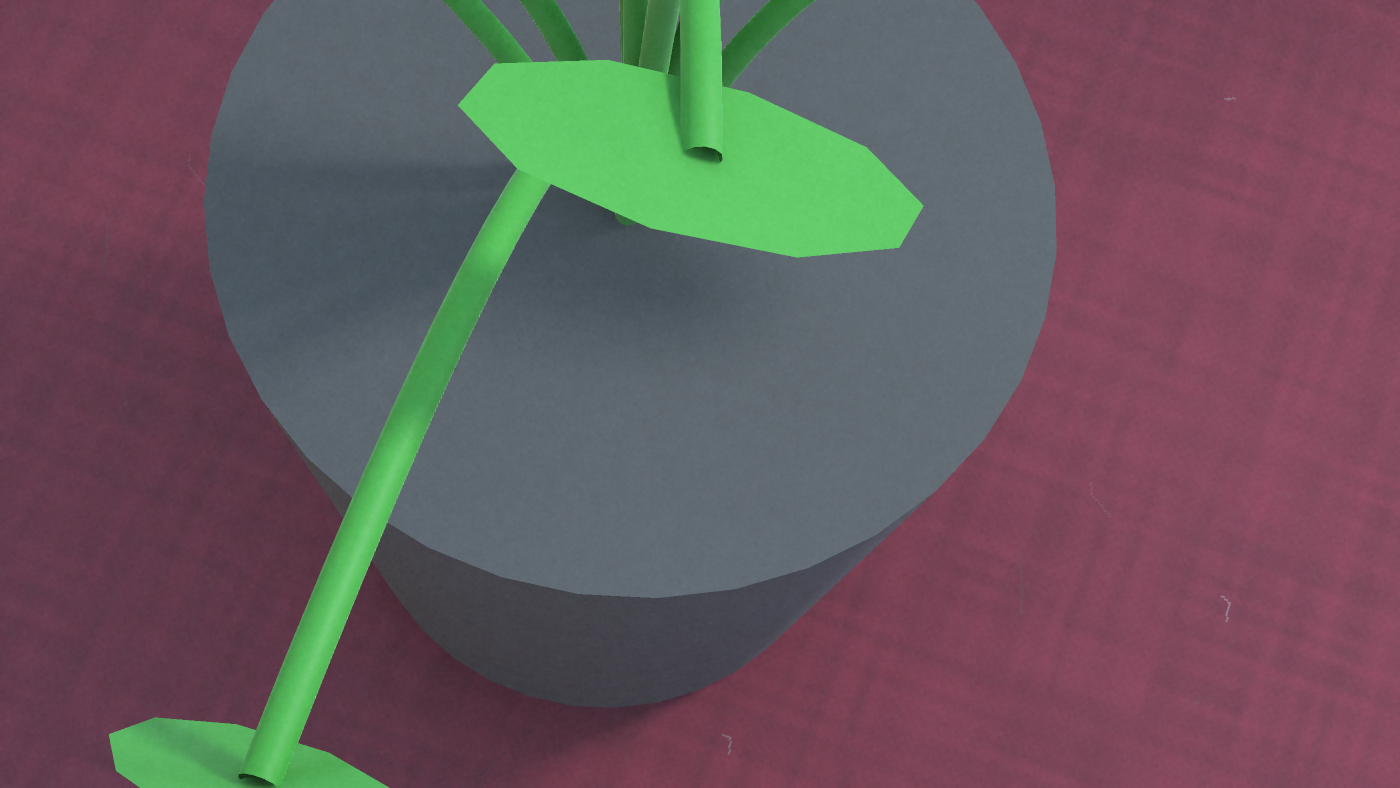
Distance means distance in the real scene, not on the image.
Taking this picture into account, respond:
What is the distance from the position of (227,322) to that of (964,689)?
6.67 inches

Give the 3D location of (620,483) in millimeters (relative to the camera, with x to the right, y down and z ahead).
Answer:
(-11, 13, 403)

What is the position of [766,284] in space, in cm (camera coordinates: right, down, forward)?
(1.0, -1.6, 41.7)

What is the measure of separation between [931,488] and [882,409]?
0.014 meters

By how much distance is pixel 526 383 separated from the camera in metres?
0.408

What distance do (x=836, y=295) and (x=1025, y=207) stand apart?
33mm

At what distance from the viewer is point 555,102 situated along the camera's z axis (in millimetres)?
259

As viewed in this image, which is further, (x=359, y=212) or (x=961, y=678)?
(x=961, y=678)

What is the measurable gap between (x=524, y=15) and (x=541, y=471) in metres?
0.075

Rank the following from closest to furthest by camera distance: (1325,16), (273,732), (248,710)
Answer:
1. (273,732)
2. (248,710)
3. (1325,16)

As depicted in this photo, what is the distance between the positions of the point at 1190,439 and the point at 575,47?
194mm

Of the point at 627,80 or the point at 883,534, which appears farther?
the point at 883,534

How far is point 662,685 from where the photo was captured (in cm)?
48.7

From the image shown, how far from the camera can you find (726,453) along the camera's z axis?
0.405m

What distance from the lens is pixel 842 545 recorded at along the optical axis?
1.316 ft

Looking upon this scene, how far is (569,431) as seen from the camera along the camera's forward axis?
15.95 inches

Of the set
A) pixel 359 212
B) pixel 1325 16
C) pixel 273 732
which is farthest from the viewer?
pixel 1325 16

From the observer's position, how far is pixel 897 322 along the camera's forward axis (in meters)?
0.416

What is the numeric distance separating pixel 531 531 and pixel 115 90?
0.192m

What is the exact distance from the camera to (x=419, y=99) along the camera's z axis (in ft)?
1.393

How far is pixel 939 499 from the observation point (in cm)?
52.8

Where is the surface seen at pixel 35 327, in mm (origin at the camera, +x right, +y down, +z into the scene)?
(-124, -12, 529)
